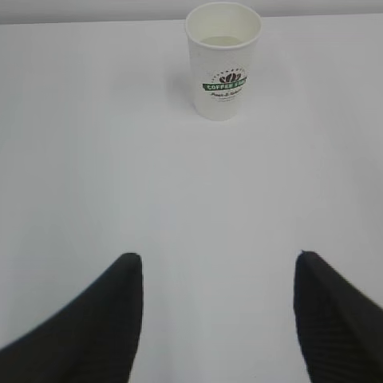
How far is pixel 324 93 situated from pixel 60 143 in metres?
0.357

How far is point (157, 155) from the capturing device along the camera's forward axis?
46.3 centimetres

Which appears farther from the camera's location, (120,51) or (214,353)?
(120,51)

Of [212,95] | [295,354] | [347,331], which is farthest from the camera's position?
[212,95]

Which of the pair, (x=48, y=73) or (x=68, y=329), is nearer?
(x=68, y=329)

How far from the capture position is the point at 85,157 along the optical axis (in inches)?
18.02

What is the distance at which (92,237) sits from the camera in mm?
398

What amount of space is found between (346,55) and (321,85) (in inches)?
3.65

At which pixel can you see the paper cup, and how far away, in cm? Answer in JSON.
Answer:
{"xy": [223, 62], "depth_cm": 42.1}

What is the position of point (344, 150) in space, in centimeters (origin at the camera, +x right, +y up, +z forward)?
(19.0, 5.1, 47.7)

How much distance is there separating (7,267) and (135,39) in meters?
0.381

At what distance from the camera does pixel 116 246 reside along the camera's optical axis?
1.290ft

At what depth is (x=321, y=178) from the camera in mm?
450

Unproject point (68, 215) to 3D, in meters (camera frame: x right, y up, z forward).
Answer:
(-0.125, -0.024, 0.412)

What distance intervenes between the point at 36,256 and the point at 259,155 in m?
0.265

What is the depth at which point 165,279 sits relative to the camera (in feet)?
1.227

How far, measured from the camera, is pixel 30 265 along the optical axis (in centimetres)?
38.0

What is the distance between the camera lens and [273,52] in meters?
0.590
